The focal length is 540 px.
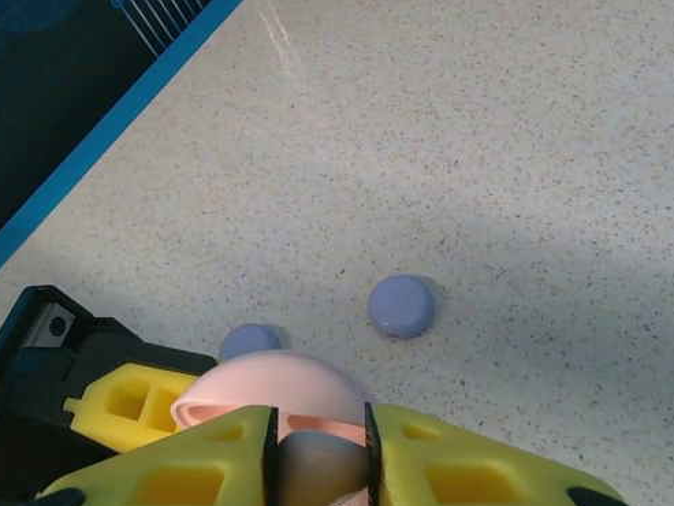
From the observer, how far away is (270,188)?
537 millimetres

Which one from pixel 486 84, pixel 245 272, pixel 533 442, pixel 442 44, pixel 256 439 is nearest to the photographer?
pixel 256 439

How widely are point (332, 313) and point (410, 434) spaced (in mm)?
356

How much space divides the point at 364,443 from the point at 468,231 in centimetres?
36.1

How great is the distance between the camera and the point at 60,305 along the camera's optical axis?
16.5cm

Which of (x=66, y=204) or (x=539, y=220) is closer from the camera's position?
(x=539, y=220)

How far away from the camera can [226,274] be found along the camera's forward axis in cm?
49.4

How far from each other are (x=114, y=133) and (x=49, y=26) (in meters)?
0.148

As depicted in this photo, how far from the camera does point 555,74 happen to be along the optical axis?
19.68 inches

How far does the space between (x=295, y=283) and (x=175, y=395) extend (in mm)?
330

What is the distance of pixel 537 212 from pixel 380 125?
7.25 inches

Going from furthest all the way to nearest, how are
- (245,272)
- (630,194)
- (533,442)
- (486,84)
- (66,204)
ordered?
(66,204) → (486,84) → (245,272) → (630,194) → (533,442)

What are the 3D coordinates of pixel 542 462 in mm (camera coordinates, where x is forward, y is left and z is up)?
(70, -26, -27)

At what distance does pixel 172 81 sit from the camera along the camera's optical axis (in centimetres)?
70.8

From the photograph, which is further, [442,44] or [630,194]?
[442,44]

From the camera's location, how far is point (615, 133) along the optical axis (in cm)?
44.4

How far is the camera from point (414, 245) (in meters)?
0.447

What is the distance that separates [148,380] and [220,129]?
51.8cm

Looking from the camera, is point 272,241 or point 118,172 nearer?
point 272,241

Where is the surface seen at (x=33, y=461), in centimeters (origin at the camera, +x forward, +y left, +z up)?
(14.3, 8.3, -5.7)

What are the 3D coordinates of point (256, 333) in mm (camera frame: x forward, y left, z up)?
(428, 65, -64)

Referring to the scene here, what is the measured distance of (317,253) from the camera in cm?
47.4

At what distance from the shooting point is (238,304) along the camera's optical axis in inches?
18.55
